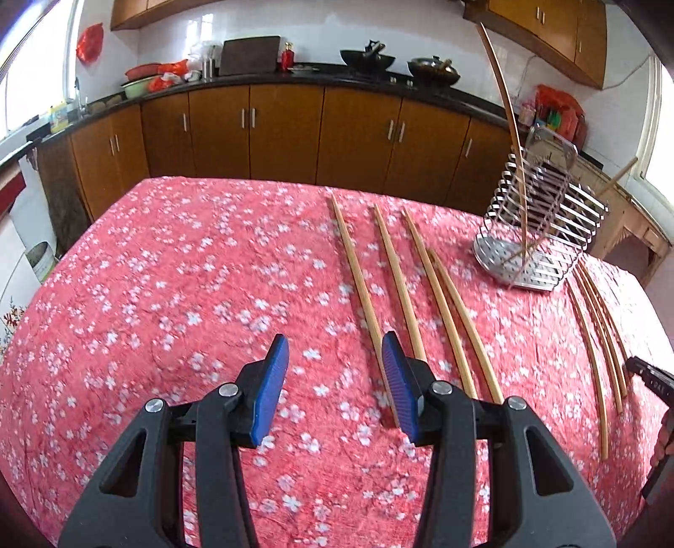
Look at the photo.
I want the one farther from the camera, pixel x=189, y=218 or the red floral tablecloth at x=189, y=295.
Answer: pixel x=189, y=218
